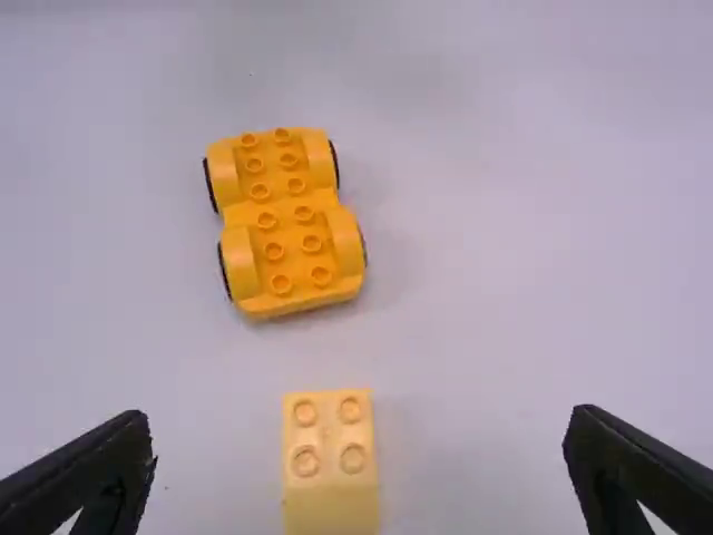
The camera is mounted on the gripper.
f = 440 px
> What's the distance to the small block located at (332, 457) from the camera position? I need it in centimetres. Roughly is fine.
14 centimetres
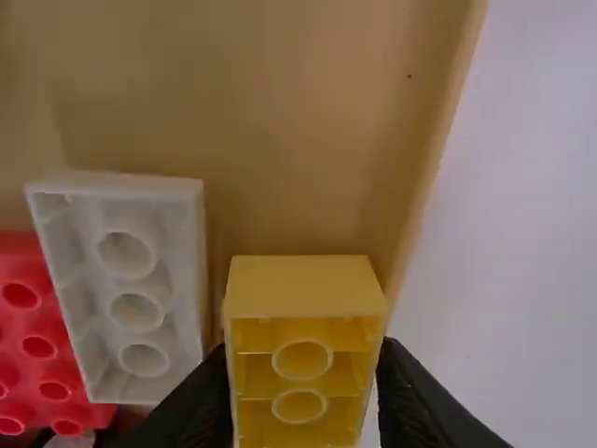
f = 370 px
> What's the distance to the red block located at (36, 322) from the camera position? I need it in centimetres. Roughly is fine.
9 centimetres
